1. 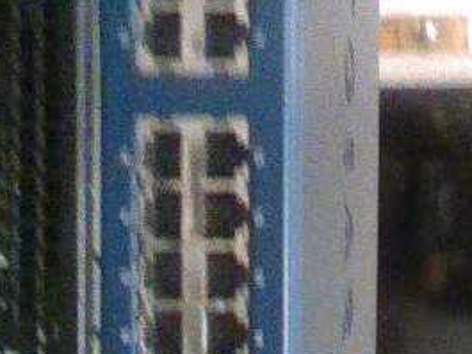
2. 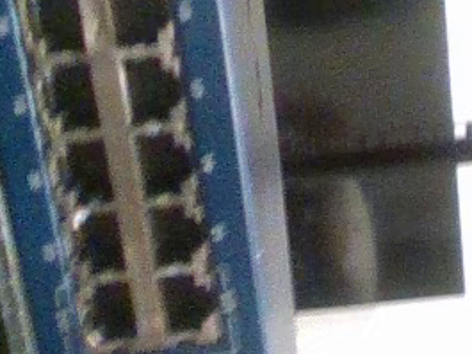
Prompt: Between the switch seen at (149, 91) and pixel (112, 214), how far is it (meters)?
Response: 0.025

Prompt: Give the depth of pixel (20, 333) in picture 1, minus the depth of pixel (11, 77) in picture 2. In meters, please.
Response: 0.049

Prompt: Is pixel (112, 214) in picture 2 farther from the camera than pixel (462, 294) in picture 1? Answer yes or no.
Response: no

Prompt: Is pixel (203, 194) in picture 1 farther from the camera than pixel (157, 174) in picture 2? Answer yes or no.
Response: yes

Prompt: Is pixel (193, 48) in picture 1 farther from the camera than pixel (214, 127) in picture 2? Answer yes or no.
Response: yes

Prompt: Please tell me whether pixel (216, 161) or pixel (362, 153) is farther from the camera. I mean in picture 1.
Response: pixel (362, 153)

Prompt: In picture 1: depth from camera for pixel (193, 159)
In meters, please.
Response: 0.254

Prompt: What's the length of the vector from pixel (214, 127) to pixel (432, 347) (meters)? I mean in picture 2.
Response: 3.744

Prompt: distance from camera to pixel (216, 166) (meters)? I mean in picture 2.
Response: 0.205

